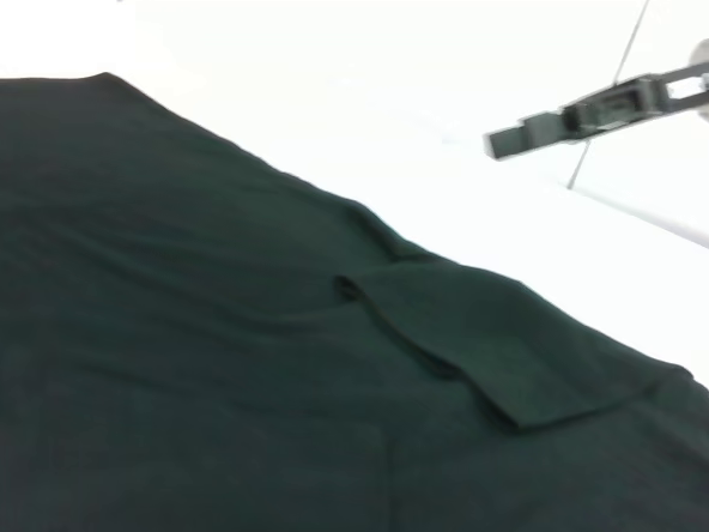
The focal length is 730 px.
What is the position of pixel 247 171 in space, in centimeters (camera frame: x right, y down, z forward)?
(-9.4, -8.2, 64.0)

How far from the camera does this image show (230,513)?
29.2 centimetres

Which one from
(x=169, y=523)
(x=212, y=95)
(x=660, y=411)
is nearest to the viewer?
(x=169, y=523)

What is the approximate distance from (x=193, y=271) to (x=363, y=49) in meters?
0.641

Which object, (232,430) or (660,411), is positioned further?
(660,411)

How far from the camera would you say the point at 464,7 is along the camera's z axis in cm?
93.0

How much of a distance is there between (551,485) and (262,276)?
0.721ft

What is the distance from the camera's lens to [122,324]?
0.388 m

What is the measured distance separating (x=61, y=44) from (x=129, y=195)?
404 millimetres

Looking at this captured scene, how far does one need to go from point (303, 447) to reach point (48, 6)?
2.846 ft

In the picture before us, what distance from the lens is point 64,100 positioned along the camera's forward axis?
0.677 metres

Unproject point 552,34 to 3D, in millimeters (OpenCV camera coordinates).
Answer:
(238, -278, 887)

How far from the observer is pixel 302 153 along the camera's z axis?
2.423ft

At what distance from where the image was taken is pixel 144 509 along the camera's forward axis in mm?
282

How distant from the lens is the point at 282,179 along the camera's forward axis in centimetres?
64.6

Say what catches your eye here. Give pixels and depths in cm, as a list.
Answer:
- pale table (377, 95): 102.0 cm
- black shirt (199, 381): 36.2 cm

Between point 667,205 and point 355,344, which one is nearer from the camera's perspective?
point 355,344

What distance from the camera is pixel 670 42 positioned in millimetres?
827
